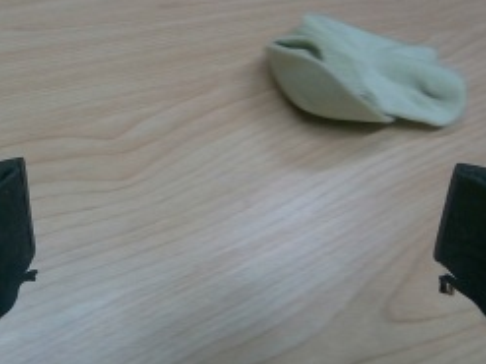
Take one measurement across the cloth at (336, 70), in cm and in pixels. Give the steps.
True span: about 10.2 cm
Edges: (266, 49), (464, 108)
Span in the image = sqrt((464 - 266)^2 + (108 - 49)^2) = 207 px
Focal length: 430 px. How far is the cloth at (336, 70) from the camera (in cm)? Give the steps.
Depth = focal length * true span / span in the image = 430 * 10.2 / 207 = 21.2 cm
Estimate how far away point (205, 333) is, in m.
0.133
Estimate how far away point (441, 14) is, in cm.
30.4
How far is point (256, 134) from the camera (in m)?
0.200
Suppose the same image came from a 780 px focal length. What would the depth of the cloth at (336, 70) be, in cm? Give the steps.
Depth = focal length * true span / span in the image = 780 * 10.2 / 207 = 38.4 cm
